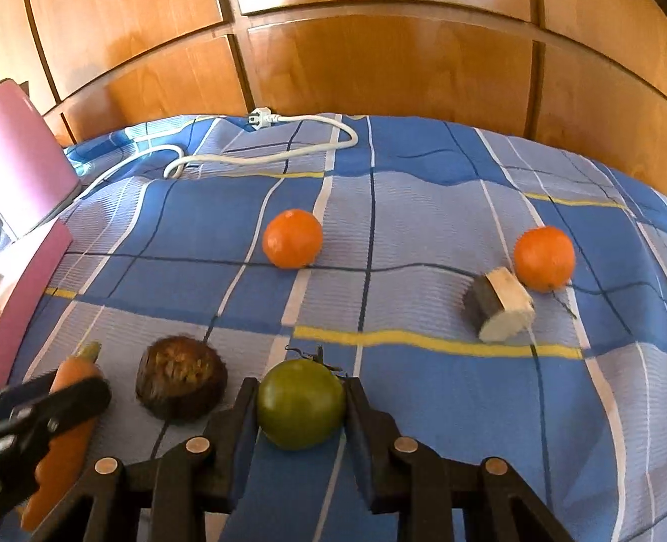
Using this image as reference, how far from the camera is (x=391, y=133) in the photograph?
30.5 cm

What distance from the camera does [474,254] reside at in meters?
0.178

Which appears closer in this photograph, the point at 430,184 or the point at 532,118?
the point at 430,184

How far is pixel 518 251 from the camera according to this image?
155 mm

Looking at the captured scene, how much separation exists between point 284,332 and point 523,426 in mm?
122

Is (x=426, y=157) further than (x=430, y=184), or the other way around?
(x=426, y=157)

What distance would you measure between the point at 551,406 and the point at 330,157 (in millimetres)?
249

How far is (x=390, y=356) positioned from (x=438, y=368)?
0.023 m

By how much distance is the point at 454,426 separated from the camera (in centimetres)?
10.7

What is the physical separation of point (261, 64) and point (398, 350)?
0.383 m

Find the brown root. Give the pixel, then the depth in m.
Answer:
(180, 384), 0.108 m

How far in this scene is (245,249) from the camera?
0.641 feet

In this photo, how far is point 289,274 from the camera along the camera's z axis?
0.178 metres

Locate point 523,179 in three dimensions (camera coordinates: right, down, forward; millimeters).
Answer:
(180, -89, 243)

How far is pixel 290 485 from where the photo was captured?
0.094 meters

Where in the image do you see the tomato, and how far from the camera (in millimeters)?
(301, 404), 92 millimeters

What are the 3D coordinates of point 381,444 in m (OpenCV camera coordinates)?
(0.014, 0.047, 0.075)

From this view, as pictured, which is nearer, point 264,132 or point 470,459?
point 470,459

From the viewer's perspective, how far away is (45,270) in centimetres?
18.7

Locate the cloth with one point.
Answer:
(408, 194)
